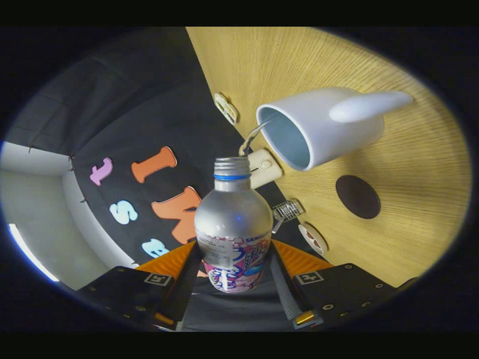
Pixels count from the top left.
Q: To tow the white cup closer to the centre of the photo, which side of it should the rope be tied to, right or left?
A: left
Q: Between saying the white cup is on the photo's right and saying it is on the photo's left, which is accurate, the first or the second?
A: the first
